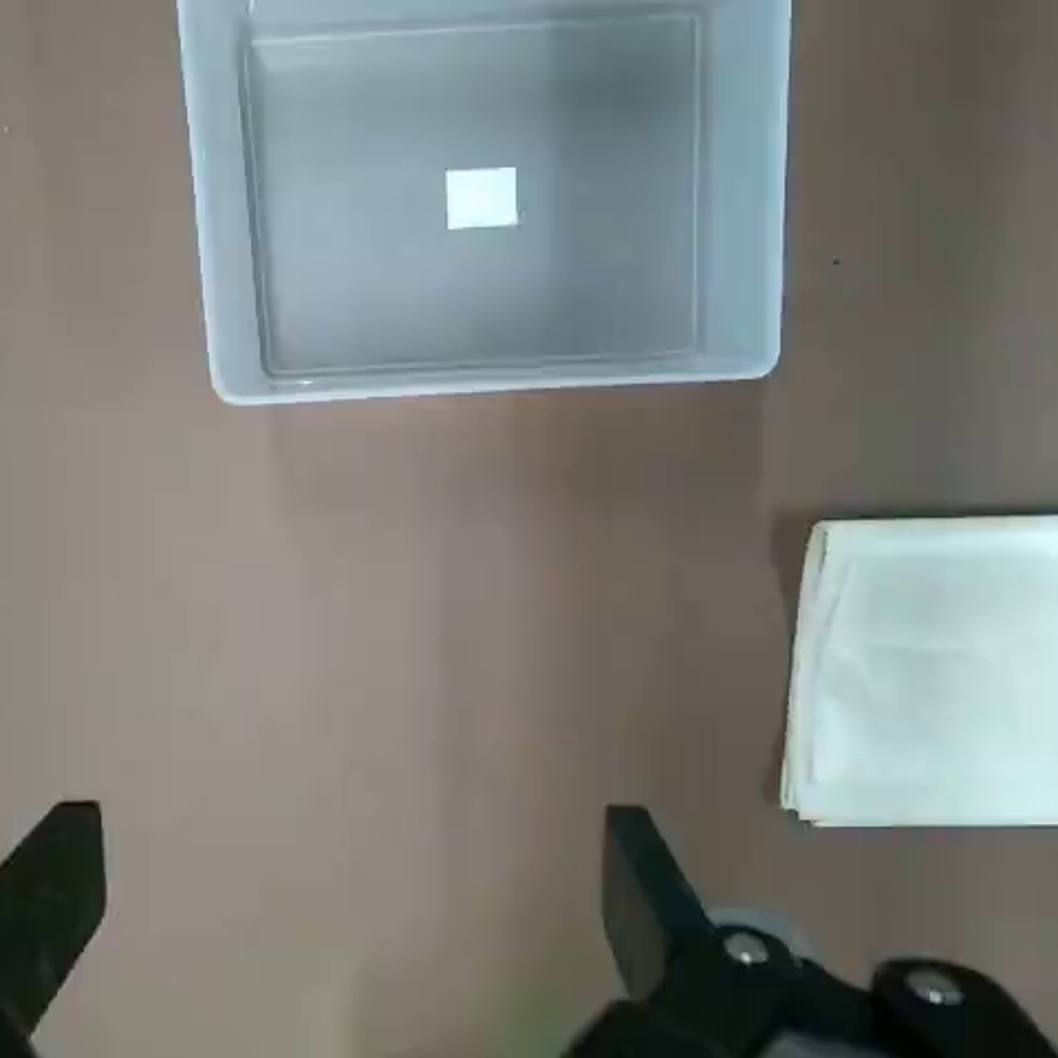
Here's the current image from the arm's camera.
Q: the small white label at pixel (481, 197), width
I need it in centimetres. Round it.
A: Approximately 4 centimetres
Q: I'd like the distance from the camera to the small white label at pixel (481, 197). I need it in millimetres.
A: Approximately 560 millimetres
